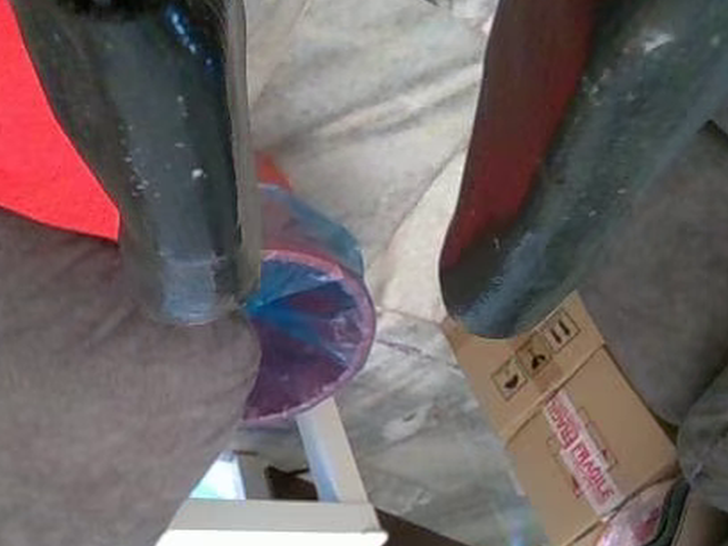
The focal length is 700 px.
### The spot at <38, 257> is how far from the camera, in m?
approximately 0.298 m

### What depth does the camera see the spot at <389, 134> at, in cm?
approximately 93.4 cm

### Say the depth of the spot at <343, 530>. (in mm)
approximately 905 mm

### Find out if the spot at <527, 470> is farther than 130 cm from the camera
no

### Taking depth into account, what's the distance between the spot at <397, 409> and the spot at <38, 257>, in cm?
approximately 109.4 cm

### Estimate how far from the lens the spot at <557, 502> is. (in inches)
approximately 37.6 in

